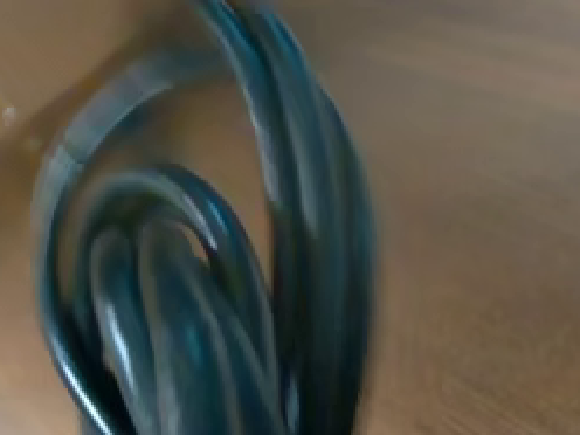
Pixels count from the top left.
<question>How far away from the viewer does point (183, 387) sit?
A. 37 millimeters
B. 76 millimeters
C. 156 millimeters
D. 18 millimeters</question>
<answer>B</answer>
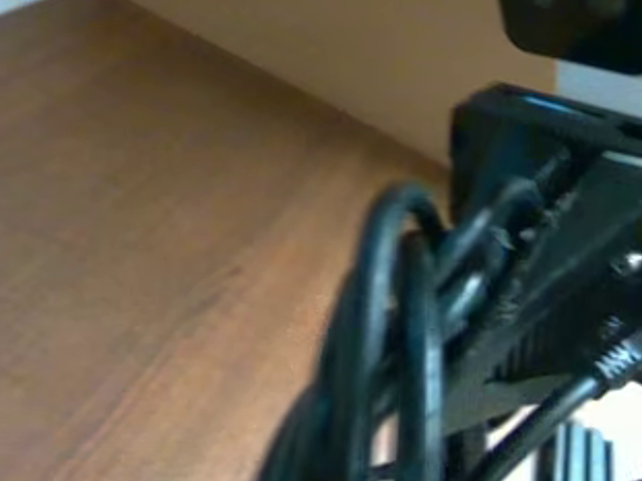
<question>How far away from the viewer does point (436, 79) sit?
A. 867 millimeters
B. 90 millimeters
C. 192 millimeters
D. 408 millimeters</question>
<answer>A</answer>
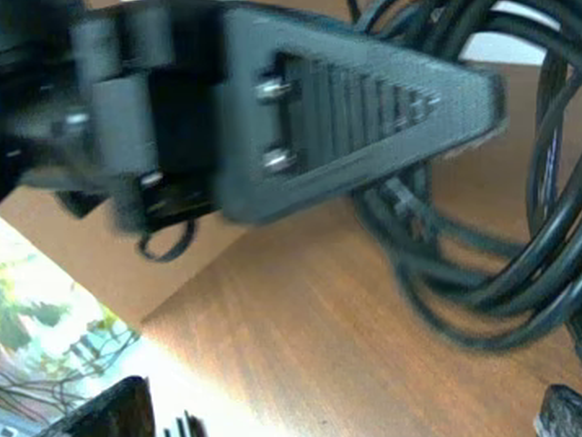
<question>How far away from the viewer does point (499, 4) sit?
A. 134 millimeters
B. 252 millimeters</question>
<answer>A</answer>
